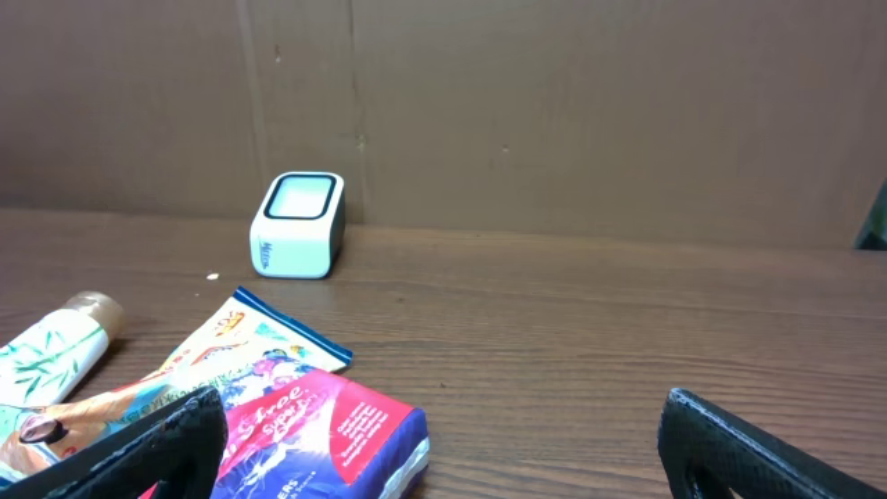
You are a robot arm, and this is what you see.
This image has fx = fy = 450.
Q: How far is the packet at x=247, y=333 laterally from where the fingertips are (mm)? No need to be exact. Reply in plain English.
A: Measured left/right from the fingertips, the packet at x=247, y=333 sits 152 mm to the left.
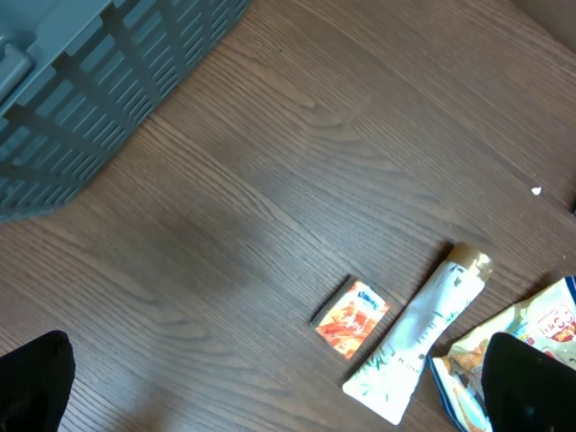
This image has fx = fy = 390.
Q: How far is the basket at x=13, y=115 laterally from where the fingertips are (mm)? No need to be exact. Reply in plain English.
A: Measured left/right from the fingertips, the basket at x=13, y=115 sits 139 mm to the left.
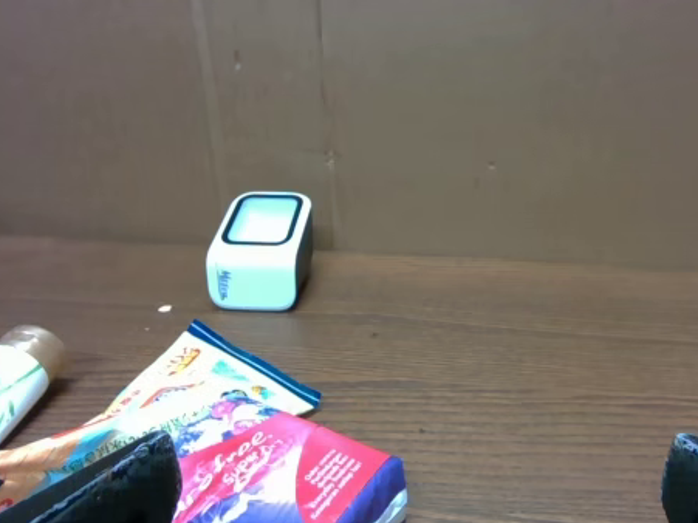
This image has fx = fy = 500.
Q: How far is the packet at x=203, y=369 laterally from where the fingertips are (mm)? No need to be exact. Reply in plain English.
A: Measured left/right from the fingertips, the packet at x=203, y=369 sits 154 mm to the left.
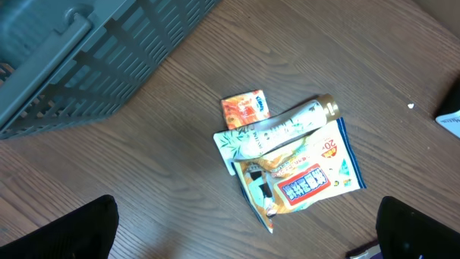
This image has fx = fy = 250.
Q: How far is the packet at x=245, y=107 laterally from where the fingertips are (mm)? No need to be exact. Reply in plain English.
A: Measured left/right from the fingertips, the packet at x=245, y=107 sits 2 mm to the right.
